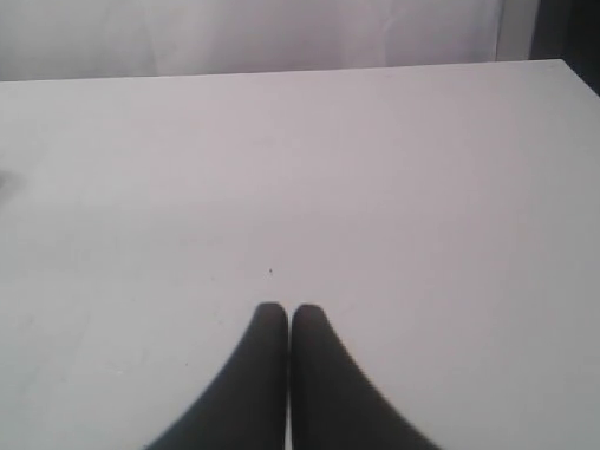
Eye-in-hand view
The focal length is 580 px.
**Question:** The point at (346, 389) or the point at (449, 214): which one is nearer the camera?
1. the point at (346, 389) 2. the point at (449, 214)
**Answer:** 1. the point at (346, 389)

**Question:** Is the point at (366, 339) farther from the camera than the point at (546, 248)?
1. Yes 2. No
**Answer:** 2. No

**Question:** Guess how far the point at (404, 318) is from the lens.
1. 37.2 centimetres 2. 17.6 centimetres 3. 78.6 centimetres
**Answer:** 1. 37.2 centimetres

